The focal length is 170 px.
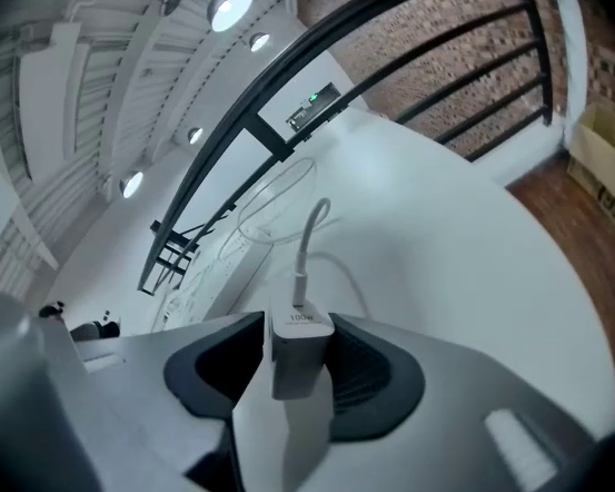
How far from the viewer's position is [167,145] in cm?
380.9

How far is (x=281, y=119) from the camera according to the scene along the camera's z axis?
168.15 inches

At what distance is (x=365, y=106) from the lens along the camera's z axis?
12.810ft

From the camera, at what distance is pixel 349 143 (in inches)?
9.22

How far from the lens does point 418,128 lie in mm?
2268

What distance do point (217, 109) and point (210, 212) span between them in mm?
3248

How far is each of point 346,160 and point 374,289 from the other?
0.183 m

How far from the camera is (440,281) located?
0.083m

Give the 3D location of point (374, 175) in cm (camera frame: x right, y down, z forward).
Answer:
(7.2, -7.4, 16.3)

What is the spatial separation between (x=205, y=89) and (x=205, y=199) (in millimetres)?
3453

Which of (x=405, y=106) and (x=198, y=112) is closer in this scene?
(x=405, y=106)

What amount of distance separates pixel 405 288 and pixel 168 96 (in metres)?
5.063

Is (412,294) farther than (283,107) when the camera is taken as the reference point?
No

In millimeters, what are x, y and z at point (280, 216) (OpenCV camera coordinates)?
(-44, -49, 270)

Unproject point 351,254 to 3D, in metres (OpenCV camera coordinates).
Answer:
(0.037, 0.007, 0.138)

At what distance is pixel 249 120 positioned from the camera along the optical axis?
45.9 centimetres

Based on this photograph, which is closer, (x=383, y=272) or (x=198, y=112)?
(x=383, y=272)

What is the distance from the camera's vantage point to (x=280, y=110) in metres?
4.043

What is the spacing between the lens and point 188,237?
344.2 centimetres

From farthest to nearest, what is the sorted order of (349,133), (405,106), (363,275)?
(405,106) > (349,133) > (363,275)

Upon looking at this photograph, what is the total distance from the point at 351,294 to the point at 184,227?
5051mm

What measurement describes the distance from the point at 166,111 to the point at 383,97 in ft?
16.203

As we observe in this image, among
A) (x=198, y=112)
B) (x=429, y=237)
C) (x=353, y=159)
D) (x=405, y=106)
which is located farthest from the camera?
(x=198, y=112)
